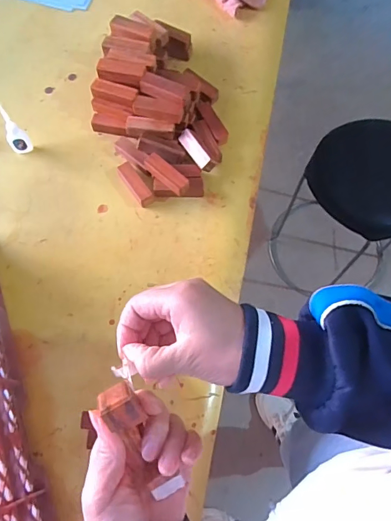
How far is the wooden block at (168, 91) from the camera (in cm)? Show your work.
Endpoints: (140, 80), (190, 100)
True size ≈ 8.3 cm
Size in pixels = sqrt((190 - 140)^2 + (100 - 80)^2) = 54 px
Focal length ≈ 420 px
Depth = focal length * true size / size in pixels = 420 * 8.3 / 54 = 64.6 cm
